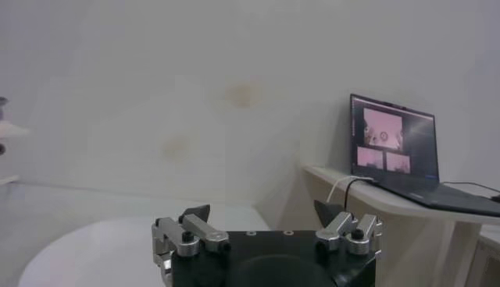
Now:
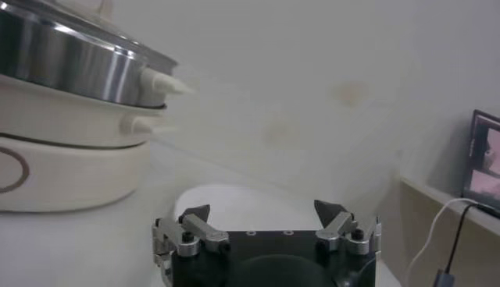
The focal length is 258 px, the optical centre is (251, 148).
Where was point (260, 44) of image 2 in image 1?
[136, 59]
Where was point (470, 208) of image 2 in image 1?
[353, 183]
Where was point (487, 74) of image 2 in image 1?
[353, 61]
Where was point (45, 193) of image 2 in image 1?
out of view
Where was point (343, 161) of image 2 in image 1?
[248, 162]
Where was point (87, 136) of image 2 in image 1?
out of view
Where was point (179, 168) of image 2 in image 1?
[60, 212]
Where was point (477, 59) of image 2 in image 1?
[343, 50]
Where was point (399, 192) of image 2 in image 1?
[304, 180]
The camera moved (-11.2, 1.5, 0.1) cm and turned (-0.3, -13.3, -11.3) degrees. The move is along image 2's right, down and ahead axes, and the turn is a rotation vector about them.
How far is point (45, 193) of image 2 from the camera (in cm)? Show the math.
Match in image 1: out of view, so can't triangulate
Depth by eye ≈ 28.3 cm
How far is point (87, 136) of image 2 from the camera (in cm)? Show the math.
Match in image 1: out of view, so can't triangulate
Depth by eye ≈ 28.9 cm
